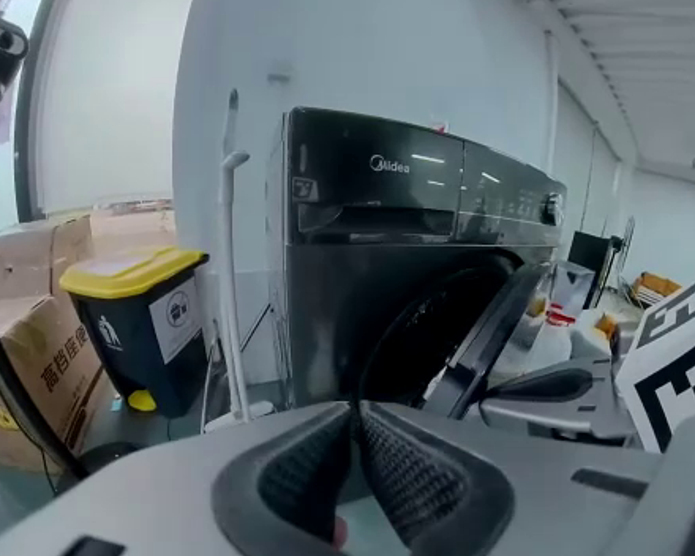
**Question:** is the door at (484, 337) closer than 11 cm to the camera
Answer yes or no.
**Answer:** No.

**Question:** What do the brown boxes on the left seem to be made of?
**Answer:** They seem to be made of cardboard.

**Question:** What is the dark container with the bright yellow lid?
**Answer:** A trash bin

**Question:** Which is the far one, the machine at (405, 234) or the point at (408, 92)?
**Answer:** The point at (408, 92).

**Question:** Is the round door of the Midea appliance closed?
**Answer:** No, it's open.

